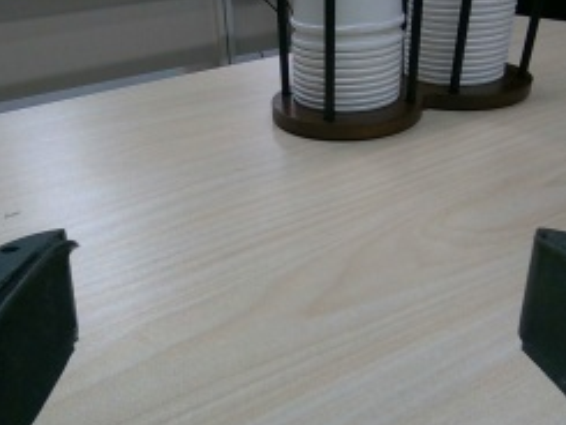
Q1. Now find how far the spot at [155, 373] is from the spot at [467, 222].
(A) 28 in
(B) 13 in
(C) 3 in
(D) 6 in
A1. D

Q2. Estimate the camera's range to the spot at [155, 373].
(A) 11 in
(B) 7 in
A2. B

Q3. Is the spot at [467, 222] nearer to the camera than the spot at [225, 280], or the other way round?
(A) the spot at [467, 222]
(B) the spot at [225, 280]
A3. B

